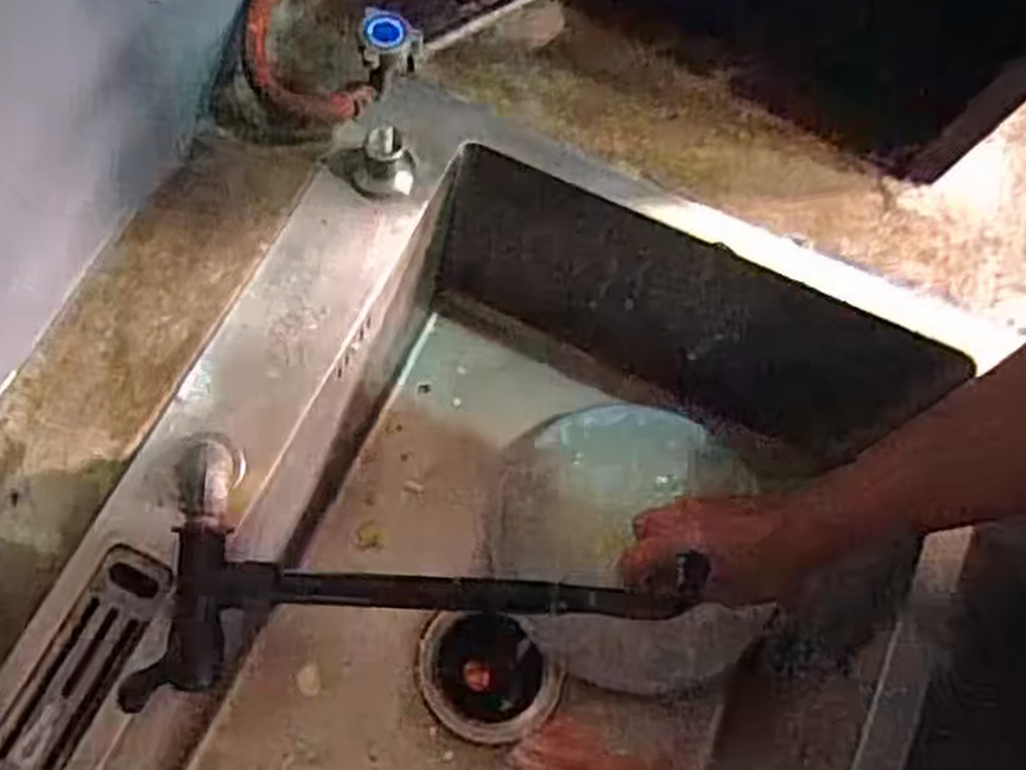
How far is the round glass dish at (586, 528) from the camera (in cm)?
71.9
